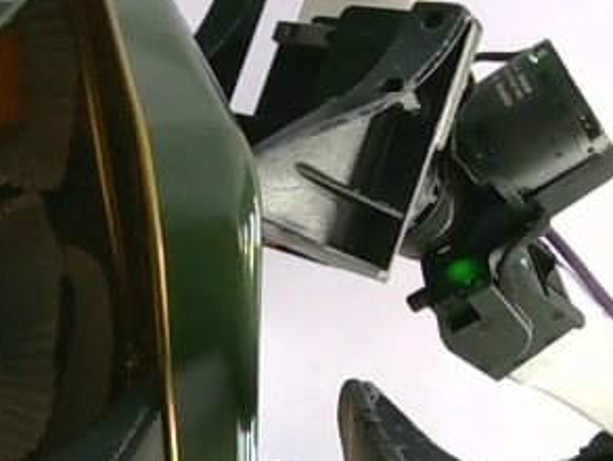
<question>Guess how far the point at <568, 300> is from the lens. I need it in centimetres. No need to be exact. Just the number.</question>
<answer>44</answer>
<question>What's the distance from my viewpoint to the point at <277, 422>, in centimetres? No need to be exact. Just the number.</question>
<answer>95</answer>
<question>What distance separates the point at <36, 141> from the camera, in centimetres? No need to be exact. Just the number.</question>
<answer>24</answer>
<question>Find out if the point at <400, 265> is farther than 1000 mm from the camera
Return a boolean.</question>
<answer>false</answer>
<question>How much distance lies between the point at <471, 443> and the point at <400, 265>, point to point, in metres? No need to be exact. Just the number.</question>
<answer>0.27</answer>
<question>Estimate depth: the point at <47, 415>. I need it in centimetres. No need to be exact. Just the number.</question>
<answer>23</answer>
